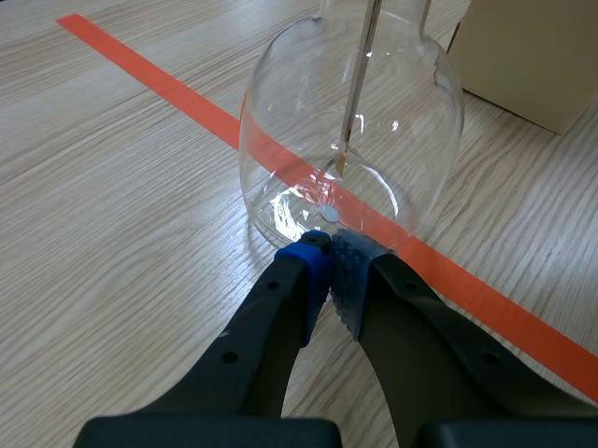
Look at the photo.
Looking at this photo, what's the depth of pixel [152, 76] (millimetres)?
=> 264 millimetres, roughly.
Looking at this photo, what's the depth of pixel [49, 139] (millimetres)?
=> 223 millimetres, roughly.
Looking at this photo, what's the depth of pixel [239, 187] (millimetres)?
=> 208 millimetres, roughly.
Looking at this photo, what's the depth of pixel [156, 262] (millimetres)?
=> 178 millimetres, roughly.
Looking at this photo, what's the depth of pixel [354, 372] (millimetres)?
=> 153 millimetres, roughly.
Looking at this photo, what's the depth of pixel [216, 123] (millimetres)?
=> 237 millimetres, roughly.
